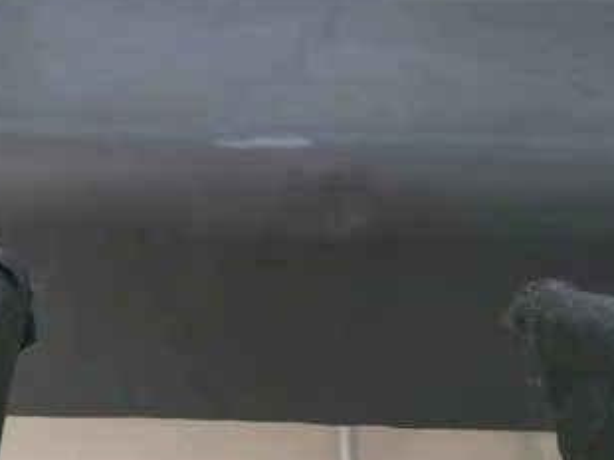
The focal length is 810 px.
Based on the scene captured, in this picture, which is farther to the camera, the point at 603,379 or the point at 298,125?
the point at 298,125

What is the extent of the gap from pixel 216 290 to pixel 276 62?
0.065 m

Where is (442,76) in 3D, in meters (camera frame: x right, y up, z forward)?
(0.037, 0.042, 0.224)

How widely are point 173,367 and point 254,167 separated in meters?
0.070

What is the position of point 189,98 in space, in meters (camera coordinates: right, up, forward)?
(-0.032, 0.035, 0.211)

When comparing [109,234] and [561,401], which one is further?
[109,234]

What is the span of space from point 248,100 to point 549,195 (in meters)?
0.080

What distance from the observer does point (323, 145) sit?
202 millimetres

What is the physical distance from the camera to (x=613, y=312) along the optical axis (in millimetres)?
91

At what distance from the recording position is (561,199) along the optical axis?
0.670 ft

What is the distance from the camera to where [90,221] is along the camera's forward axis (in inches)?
7.84

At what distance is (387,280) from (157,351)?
69 mm

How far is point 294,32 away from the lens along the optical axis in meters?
0.232

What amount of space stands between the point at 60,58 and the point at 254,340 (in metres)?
0.096

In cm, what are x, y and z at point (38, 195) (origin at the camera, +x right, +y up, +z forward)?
(-6.7, 0.9, 19.6)

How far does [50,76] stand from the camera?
212 millimetres

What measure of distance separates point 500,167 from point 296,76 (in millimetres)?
59

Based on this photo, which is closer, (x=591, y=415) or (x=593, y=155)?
(x=591, y=415)

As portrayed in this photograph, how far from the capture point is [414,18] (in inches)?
9.51

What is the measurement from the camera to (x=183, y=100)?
21.0 centimetres

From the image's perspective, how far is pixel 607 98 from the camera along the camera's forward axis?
0.224m
